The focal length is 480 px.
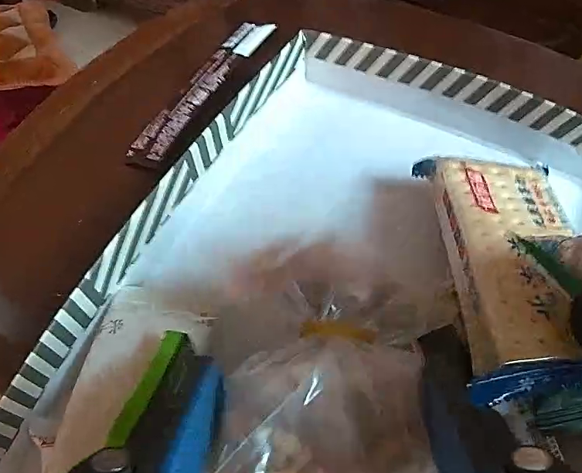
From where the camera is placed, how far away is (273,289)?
0.654 feet

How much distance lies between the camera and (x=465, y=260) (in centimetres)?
16.2

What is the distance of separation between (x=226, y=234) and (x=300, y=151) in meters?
0.060

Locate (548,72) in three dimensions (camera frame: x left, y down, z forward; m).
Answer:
(-0.176, -0.115, 0.280)

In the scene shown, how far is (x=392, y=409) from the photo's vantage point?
0.108m

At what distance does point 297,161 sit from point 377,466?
0.166 m

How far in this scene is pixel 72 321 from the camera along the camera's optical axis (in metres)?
0.165

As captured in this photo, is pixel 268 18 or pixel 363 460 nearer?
pixel 363 460

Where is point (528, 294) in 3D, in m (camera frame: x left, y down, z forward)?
(-0.080, 0.020, 0.146)

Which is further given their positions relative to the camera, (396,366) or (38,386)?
(38,386)

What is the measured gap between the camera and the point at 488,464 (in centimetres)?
7.1

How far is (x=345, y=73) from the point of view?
0.841 ft

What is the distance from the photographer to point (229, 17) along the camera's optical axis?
0.329 metres

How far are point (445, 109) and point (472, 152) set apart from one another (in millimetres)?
28

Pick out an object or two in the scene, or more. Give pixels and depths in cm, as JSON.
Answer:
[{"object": "cracker pack", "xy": [509, 272], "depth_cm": 15.4}, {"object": "striped-rimmed box", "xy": [200, 156], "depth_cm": 21.0}]

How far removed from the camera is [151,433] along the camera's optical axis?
3.28 inches

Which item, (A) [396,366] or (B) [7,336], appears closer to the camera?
(A) [396,366]

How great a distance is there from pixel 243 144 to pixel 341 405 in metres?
0.156
